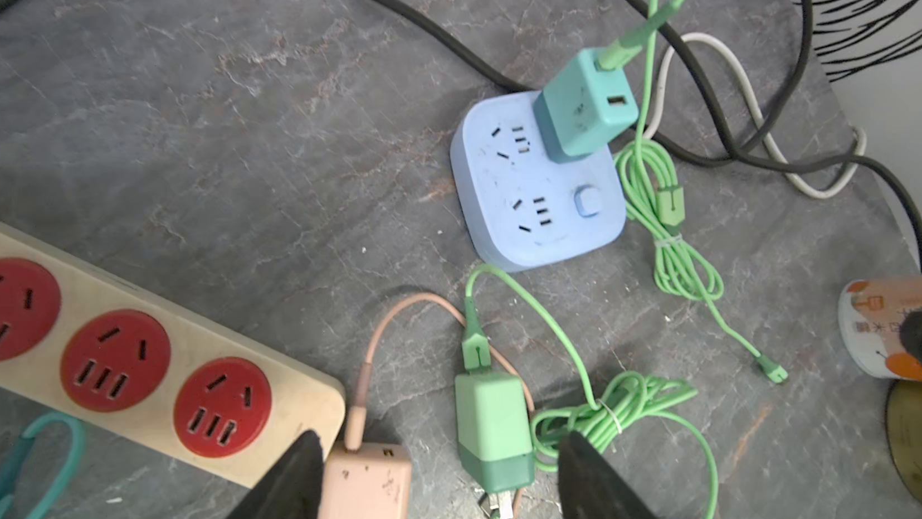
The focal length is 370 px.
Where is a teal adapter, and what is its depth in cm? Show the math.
Pixel: (585, 105)
Endpoints: (557, 75), (608, 143)
Apparent span = √((608 - 557)² + (143 - 75)²) = 85 px
Physical span ≈ 4.3 cm
Depth = focal length · physical span / apparent span = 370 · 4.3 / 85 = 18.7 cm
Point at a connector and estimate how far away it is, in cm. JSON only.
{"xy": [366, 476], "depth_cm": 16.8}
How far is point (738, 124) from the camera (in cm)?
32.0
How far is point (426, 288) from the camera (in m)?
0.22
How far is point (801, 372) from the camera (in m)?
0.28
